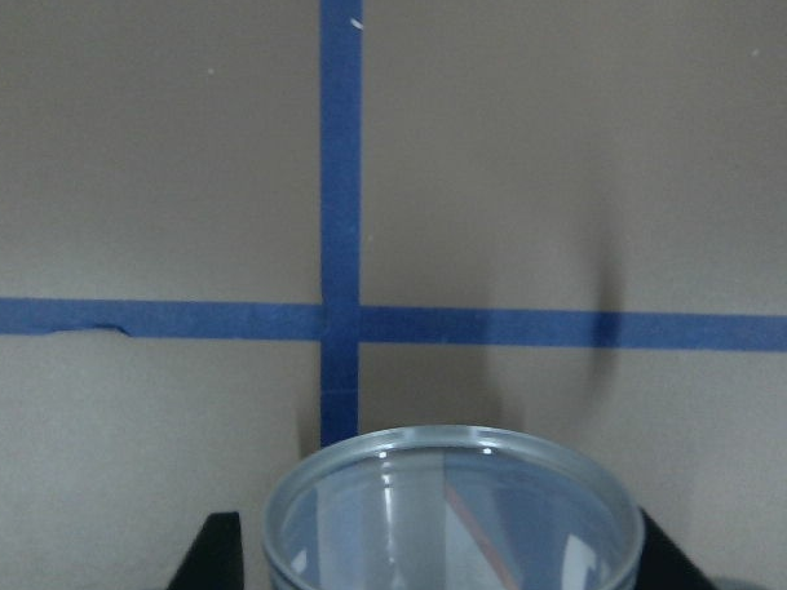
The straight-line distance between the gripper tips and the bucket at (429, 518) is 0.3 centimetres.
